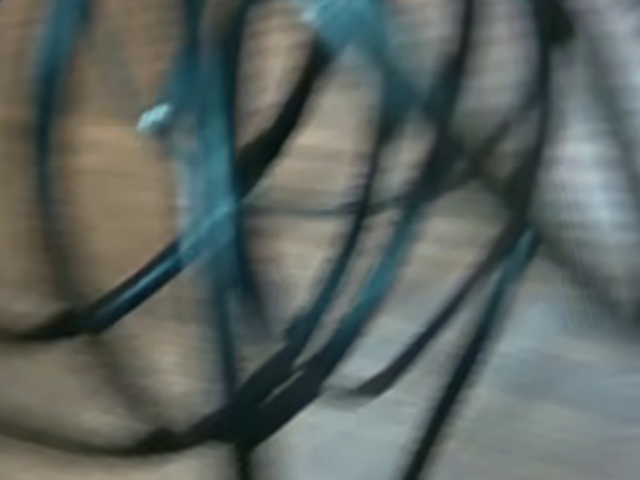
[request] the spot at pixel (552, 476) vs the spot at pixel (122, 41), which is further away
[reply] spot at pixel (122, 41)
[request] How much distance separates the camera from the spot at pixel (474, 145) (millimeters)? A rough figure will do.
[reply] 301
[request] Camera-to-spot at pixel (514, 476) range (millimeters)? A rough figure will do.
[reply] 287
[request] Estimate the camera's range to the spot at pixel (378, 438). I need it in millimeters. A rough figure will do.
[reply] 300
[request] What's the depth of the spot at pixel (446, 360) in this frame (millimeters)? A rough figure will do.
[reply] 297
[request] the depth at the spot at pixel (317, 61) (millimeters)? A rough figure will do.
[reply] 318
